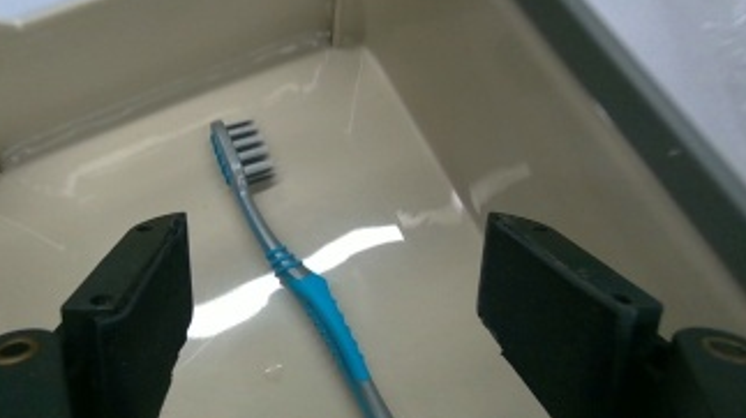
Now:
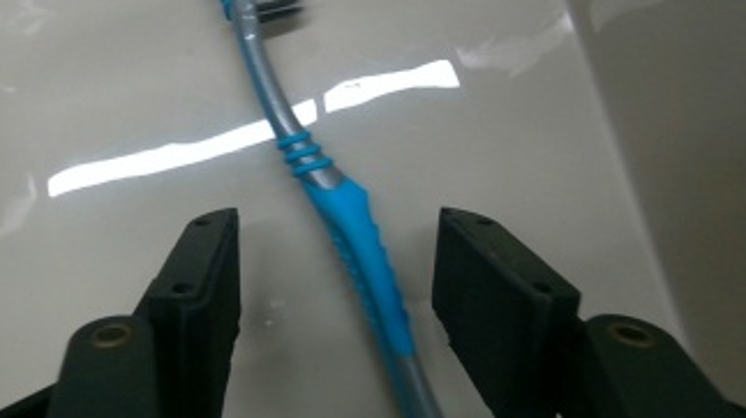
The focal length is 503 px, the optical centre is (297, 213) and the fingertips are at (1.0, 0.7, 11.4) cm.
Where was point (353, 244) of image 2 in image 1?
[320, 311]
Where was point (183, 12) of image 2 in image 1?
[198, 184]
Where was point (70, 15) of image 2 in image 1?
[117, 190]
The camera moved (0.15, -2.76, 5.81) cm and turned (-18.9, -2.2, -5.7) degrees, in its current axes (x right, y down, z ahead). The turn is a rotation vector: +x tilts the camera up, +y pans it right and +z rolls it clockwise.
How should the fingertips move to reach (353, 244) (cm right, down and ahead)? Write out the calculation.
Same point in image 1: (320, 311)
Lens distortion: small
Corrected for the turn = (320, 311) rotated by (18.9, 2.2, 5.7) degrees = (338, 146)
Parallax in y = 146 - 244 = -98 px
Pixels from centre = 146 - 213 = -67 px
Depth = (focal length * move down - pixels from centre * move ahead) / parallax = (503 * (-2.76) - (-67) * 5.81) / (-98) = (-1388.28 - (-389.27)) / (-98) = -999.01 / (-98) = 10.2 cm
Right of the camera = (x - centre x) * depth / focal length = (353 - 297) * 10.2 / 503 = 1.1 cm
Down from the camera = (y - centre y) * depth / focal length = (244 - 213) * 10.2 / 503 = 0.6 cm
Offset = (right, down, depth) - fingertips = (1.1, 0.6, 10.2) - (1.0, 0.7, 11.4) = (0.1, -0.1, -1.2) cm
Is that point where the fingertips would close? yes
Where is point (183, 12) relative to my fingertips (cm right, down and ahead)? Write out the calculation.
Same point in image 1: (198, 184)
Lens distortion: small
Corrected for the turn = (198, 184) rotated by (18.9, 2.2, 5.7) degrees = (223, -1)
Parallax in x = 223 - 183 = 40 px
Pixels from centre = 223 - 297 = -74 px
Depth = (focal length * move right - pixels from centre * move ahead) / parallax = (503 * 0.15 - (-74) * 5.81) / 40 = (75.45 - (-429.94)) / 40 = 505.39 / 40 = 12.6 cm
Right of the camera = (x - centre x) * depth / focal length = (183 - 297) * 12.6 / 503 = -2.9 cm
Down from the camera = (y - centre y) * depth / focal length = (12 - 213) * 12.6 / 503 = -5.0 cm
Offset = (right, down, depth) - fingertips = (-2.9, -5.0, 12.6) - (1.0, 0.7, 11.4) = (-3.9, -5.7, 1.2) cm
Is that point where the fingertips would close? no
